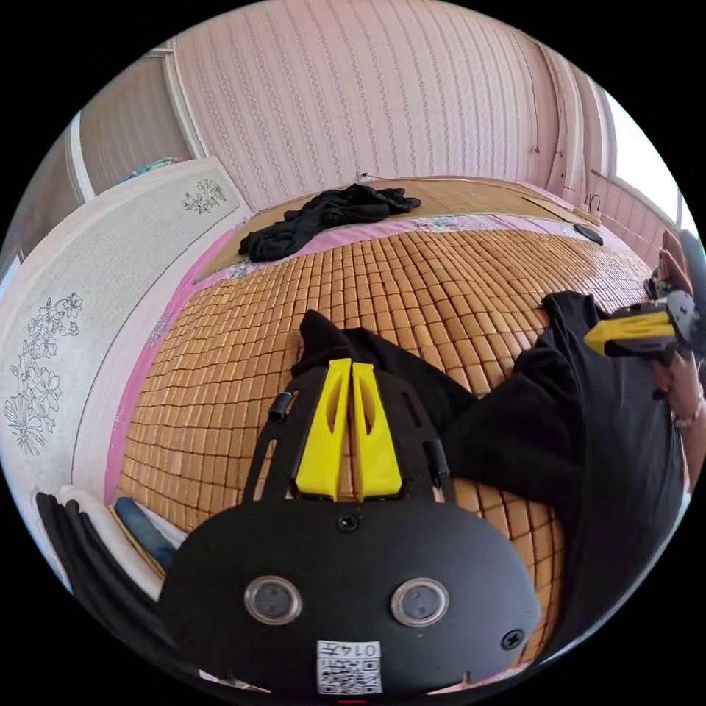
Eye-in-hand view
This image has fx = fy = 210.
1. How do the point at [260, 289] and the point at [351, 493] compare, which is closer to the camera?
The point at [351, 493]
